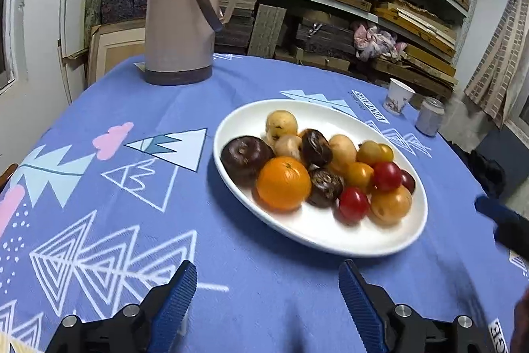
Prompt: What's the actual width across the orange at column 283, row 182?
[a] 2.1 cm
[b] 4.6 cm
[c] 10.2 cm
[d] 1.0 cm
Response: b

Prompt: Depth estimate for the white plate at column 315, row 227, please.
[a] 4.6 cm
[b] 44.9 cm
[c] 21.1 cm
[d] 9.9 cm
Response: c

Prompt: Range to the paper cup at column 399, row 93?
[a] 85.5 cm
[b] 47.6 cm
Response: b

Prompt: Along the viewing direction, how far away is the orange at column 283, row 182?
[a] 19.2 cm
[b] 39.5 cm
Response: a

